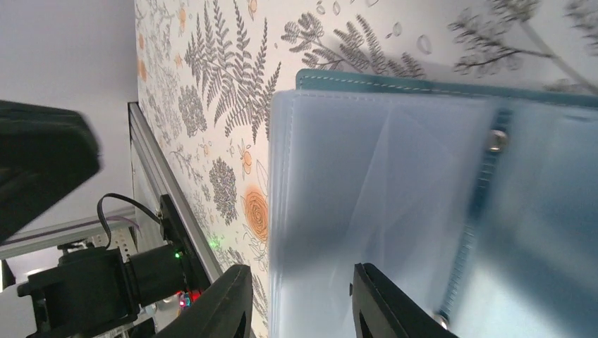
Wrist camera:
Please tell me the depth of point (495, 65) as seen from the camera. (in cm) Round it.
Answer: 9 cm
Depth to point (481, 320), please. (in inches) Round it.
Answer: 4 in
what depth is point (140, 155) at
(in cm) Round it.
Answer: 51 cm
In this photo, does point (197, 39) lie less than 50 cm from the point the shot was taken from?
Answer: Yep
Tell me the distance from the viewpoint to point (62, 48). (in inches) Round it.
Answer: 16 in
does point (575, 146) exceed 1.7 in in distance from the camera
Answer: Yep
